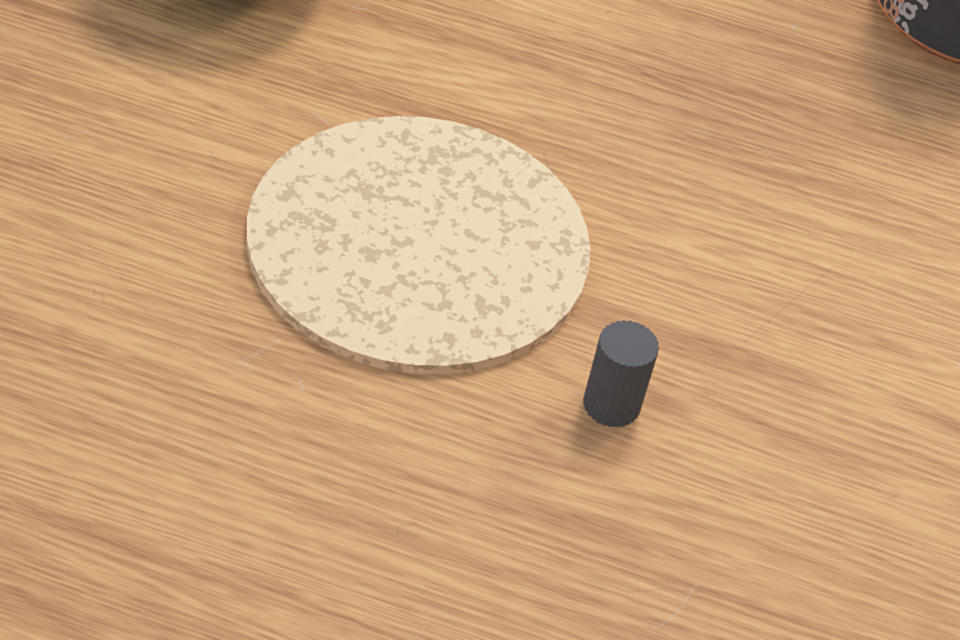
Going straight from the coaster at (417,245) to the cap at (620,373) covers 0.08 m.
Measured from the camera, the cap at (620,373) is 0.48 m away.
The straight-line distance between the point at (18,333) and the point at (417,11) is 0.19 m.
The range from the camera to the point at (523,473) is 0.48 m.
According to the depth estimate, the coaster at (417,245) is 0.53 m from the camera.
